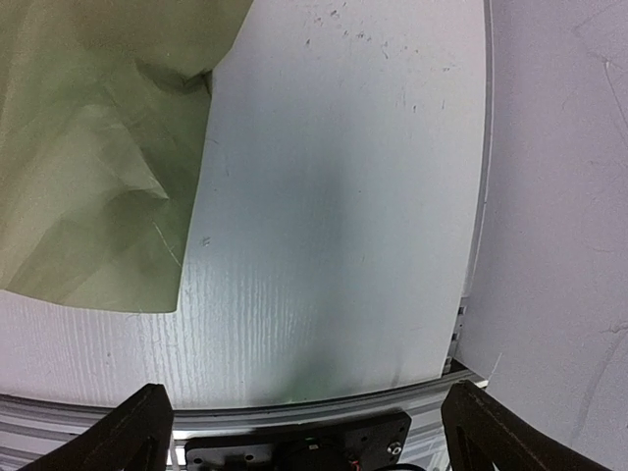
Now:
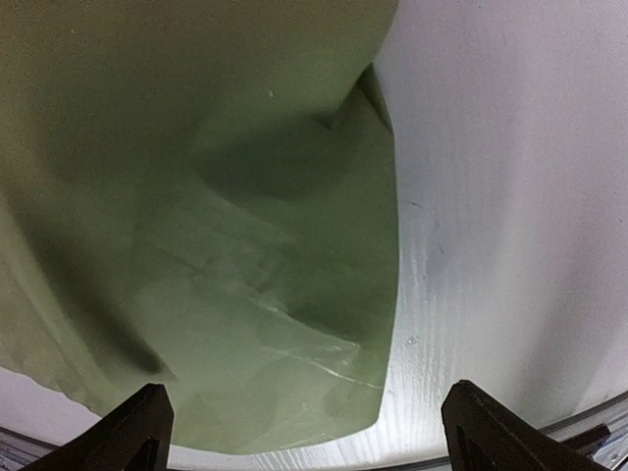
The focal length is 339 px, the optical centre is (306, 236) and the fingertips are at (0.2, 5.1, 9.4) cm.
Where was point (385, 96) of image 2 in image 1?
[212, 86]
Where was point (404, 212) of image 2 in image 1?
[209, 145]
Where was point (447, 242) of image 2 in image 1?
[231, 171]
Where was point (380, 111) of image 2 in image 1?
[208, 89]
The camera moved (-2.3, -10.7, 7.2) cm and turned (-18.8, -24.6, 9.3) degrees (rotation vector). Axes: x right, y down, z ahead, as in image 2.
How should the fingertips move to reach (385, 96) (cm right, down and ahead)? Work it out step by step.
In image 1: (212, 86)
Lens distortion: too large to triangulate
Depth ≈ 9.1 cm
Right of the camera ≈ 2.3 cm
Down from the camera ≈ -4.0 cm
From the fingertips = (right, down, depth) − fingertips = (2.3, -4.0, 9.1) − (0.2, 5.1, 9.4) = (2.1, -9.1, -0.3) cm
If I closed now, would that point be between the fingertips? no
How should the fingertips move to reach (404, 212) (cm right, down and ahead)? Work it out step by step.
In image 1: (209, 145)
Lens distortion: small
Without the rotation = (209, 145) rotated by (18.8, 24.6, -9.3) degrees = (330, 22)
Shift in y = 22 − 212 = -190 px
Pixels from centre = 22 − 236 = -214 px
Depth = (focal length × move down − pixels from centre × move ahead) ÷ shift = (339 × (-10.7) − (-214) × 7.2) ÷ (-190) = (-3627.3 − (-1540.8)) ÷ (-190) = -2086.5 ÷ (-190) = 11.0 cm
Right of the camera = (x − centre x) × depth ÷ focal length = (404 − 306) × 11.0 ÷ 339 = 3.2 cm
Down from the camera = (y − centre y) × depth ÷ focal length = (212 − 236) × 11.0 ÷ 339 = -0.8 cm
From the fingertips = (right, down, depth) − fingertips = (3.2, -0.8, 11.0) − (0.2, 5.1, 9.4) = (3.0, -5.9, 1.6) cm
If I closed now, would that point be between the fingertips? no
